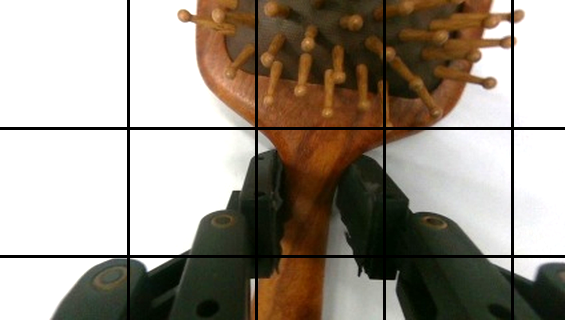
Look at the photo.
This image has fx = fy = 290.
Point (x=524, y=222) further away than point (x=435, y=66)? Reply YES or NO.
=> YES.
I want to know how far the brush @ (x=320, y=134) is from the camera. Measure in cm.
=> 7.9
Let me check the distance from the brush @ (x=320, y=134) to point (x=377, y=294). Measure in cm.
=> 7.9
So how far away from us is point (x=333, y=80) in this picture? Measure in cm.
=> 6.9
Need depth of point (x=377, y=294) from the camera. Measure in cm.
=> 11.8
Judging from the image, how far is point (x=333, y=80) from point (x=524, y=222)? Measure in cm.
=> 10.2
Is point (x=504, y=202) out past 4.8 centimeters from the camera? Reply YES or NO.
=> YES.
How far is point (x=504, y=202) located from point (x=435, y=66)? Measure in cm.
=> 7.3
